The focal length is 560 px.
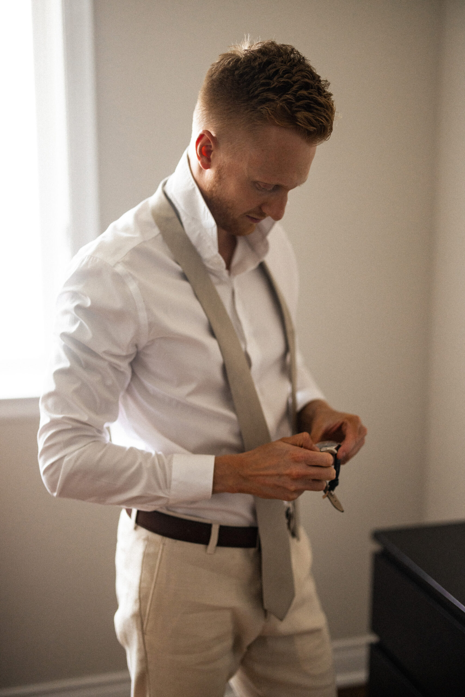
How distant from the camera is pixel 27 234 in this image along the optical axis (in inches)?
65.1

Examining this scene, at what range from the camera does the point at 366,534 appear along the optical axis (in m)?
1.96

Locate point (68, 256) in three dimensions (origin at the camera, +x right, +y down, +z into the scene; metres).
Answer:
(-0.46, -0.26, 1.58)

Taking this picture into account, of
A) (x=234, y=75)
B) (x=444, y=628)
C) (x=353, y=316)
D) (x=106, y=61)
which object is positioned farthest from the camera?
(x=353, y=316)

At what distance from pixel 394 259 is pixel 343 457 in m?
0.96

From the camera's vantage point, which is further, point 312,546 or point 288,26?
point 312,546

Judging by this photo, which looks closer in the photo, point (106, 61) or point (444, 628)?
point (444, 628)

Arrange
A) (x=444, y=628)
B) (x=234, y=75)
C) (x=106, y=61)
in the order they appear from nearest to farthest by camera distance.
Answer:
(x=234, y=75), (x=444, y=628), (x=106, y=61)

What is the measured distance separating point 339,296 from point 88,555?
3.65 feet

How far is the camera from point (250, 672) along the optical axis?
1.17 metres

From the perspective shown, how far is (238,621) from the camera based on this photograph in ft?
3.52

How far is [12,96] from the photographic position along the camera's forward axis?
1.57 metres

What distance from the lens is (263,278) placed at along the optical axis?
1205 millimetres

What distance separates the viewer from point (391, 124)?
5.65 ft

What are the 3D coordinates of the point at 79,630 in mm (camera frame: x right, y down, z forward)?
(-472, 867, 1729)

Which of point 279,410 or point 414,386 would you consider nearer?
point 279,410

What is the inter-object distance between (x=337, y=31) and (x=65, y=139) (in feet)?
2.76

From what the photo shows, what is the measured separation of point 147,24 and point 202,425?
1114mm

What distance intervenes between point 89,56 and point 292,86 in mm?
808

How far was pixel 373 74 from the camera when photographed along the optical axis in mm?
1678

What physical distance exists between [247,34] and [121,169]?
516mm

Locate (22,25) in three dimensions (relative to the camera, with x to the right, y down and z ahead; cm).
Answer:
(-57, -88, 154)

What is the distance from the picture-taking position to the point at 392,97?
171cm
